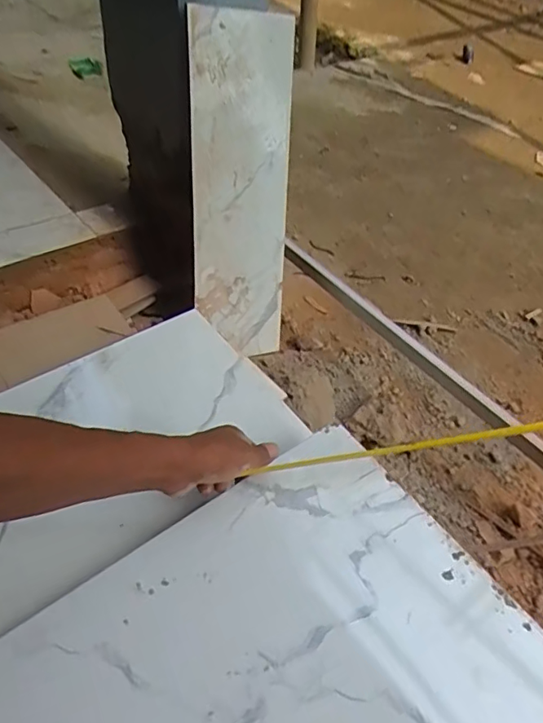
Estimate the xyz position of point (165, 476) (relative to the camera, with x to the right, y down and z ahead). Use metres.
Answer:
(-0.088, 0.095, 0.456)

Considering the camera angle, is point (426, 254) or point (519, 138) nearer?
point (426, 254)

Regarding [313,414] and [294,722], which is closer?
[294,722]

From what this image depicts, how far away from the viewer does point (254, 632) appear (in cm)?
47.6

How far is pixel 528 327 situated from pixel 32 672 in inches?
42.02

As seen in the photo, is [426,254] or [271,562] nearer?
[271,562]

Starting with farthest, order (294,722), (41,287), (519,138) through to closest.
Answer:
(519,138), (41,287), (294,722)

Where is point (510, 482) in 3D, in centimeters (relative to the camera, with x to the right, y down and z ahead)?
(36.4, 18.4, 84.0)

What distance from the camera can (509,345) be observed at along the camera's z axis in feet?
3.626

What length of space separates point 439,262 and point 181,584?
1.071m

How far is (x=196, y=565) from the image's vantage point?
511 millimetres

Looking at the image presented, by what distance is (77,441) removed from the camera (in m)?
0.398

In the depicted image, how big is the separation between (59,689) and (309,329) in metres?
0.739

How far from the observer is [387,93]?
7.048 ft

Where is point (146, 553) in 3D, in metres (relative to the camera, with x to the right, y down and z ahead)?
(-0.118, 0.180, 0.518)

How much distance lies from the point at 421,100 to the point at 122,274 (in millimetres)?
1674

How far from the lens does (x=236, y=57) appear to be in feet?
2.401

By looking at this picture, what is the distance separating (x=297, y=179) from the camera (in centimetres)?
154.6

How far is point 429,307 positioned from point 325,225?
0.377 m

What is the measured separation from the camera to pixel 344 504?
55.5cm

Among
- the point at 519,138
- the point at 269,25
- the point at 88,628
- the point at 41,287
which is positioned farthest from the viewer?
the point at 519,138

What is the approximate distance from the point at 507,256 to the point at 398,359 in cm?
54.6

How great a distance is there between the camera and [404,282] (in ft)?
4.047
